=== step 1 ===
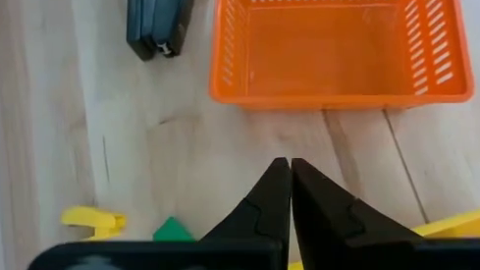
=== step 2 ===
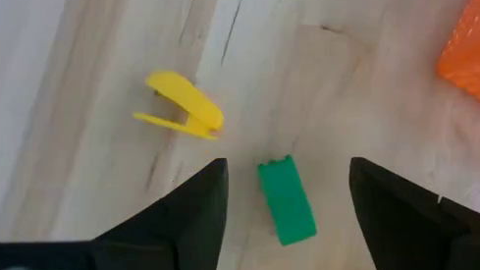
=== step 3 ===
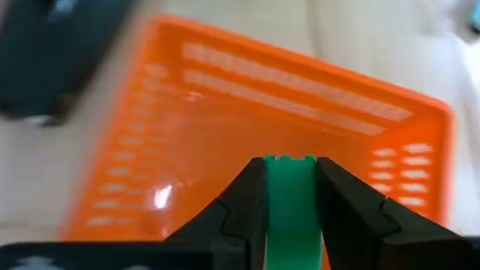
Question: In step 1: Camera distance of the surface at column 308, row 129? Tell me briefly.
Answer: I'd say 0.232m.

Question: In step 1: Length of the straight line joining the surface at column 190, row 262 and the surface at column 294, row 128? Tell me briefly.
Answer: About 0.204m apart.

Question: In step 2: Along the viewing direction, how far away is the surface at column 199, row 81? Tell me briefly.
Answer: Somewhere near 0.162m.

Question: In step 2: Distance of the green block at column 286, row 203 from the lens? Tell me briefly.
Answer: 0.142m.

